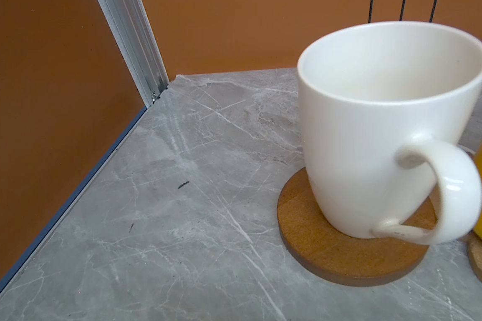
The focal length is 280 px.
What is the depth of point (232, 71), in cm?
45.9
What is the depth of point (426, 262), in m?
0.183
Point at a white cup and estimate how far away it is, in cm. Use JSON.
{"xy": [391, 80], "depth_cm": 16.9}
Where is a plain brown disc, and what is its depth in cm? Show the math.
Pixel: (349, 260)
Opposite edges: (278, 201), (399, 278)
Span in pixels = √((399 - 278)² + (278 - 201)²) = 143 px
True span ≈ 9.5 cm
Depth = focal length · true span / span in pixels = 280 · 9.5 / 143 = 18.6 cm
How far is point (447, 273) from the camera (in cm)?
17.6
